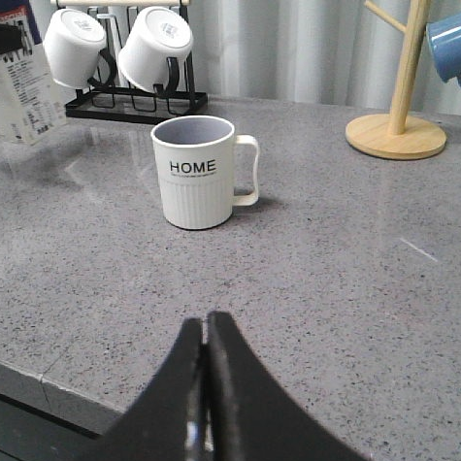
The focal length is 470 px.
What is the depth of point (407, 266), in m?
0.406
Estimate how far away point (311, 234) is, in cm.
45.7
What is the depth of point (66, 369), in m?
0.338
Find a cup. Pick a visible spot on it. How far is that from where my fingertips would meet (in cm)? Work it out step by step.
Where the fingertips would meet: pixel (212, 352), depth ≈ 11.7 cm
Cup: pixel (191, 181), depth ≈ 43.8 cm
Ahead = object depth − fingertip depth = 43.8 − 11.7 = 32.1 cm
Right of the fingertips ≈ -1.7 cm
Down from the fingertips ≈ -7.0 cm
Straight-line distance = √(ahead² + right² + down²) = √(32.1² + (-1.7)² + (-7.0)²) = 32.9 cm
